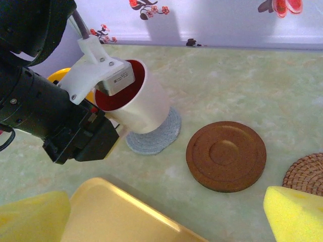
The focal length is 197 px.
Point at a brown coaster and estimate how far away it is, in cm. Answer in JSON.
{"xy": [226, 155], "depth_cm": 27.8}
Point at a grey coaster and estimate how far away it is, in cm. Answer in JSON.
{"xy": [157, 138], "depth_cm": 33.6}
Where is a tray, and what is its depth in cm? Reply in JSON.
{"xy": [116, 207], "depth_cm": 28.4}
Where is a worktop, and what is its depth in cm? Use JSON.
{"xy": [242, 85], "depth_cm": 35.7}
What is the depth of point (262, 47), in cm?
42.6
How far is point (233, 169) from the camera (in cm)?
26.2
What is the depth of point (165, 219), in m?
0.248
